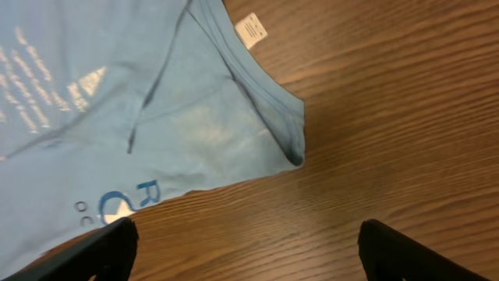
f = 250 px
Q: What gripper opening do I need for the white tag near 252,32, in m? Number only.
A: 0.024
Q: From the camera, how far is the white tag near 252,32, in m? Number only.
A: 0.244
